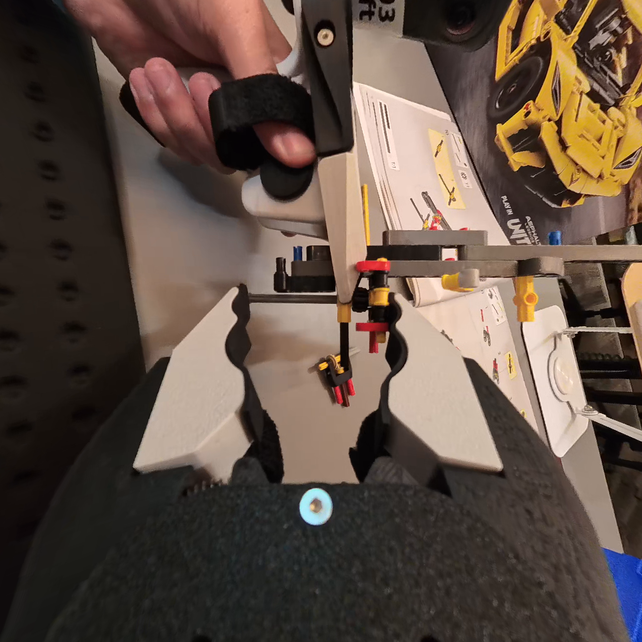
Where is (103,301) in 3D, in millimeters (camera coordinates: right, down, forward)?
(-119, -10, 147)

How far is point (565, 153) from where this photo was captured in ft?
1.109

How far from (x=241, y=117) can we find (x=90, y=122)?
0.121 metres

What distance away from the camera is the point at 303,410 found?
0.712ft

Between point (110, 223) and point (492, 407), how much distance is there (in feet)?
0.676

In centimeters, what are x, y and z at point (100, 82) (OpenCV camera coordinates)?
(-14.6, -15.8, 17.8)

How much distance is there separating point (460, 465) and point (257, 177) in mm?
140

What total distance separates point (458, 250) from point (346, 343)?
0.075 m

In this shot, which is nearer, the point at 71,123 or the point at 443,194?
the point at 71,123

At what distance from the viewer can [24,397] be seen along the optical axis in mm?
125

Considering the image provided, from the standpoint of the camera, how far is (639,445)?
69.36 inches

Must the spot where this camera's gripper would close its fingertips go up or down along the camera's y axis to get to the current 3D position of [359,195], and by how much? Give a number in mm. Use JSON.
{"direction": "up", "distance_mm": 40}

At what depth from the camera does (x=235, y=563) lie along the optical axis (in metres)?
0.043

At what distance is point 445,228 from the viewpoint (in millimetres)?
339

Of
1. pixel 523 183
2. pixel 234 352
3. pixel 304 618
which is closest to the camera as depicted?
pixel 304 618

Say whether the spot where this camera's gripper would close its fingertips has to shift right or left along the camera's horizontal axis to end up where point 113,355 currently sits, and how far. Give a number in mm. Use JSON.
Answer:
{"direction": "left", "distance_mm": 112}

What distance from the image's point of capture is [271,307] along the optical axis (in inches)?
8.50

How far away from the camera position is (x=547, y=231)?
38.5 cm

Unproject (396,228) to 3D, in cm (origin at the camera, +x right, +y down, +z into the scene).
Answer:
(8.2, -10.1, 29.5)

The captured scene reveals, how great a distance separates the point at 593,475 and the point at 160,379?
702mm

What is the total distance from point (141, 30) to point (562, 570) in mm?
233

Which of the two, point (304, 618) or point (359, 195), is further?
point (359, 195)

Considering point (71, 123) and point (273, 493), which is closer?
point (273, 493)

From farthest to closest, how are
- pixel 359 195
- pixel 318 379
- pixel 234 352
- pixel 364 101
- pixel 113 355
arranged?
pixel 364 101, pixel 318 379, pixel 113 355, pixel 359 195, pixel 234 352

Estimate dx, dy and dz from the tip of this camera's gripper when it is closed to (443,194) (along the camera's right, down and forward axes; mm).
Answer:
(164, -153, 205)

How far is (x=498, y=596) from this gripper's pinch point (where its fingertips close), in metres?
0.129

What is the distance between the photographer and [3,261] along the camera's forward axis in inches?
5.05
